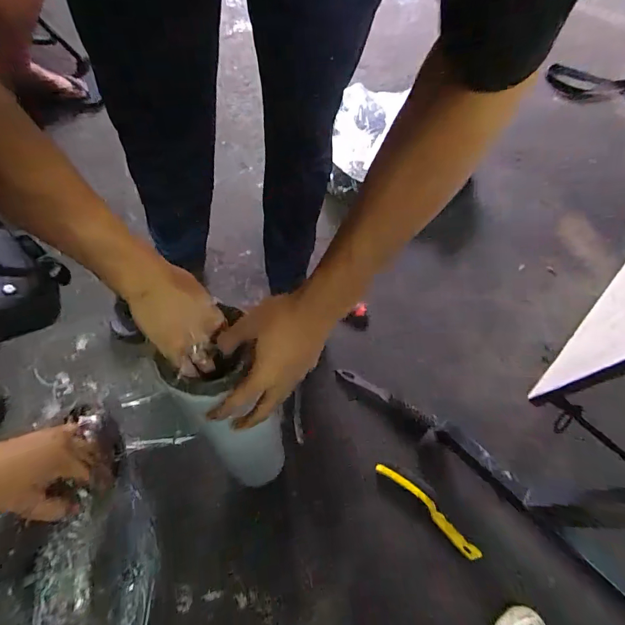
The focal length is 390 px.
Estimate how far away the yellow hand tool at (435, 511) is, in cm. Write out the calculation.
Opposite edges: (383, 463), (482, 558)
Physical size across the view ≈ 28.9 cm
Size in the image = sqrt((482 - 383)^2 + (558 - 463)^2) = 137 px
Distance = focal length * physical size / size in the image = 390 * 28.9 / 137 = 82.3 cm
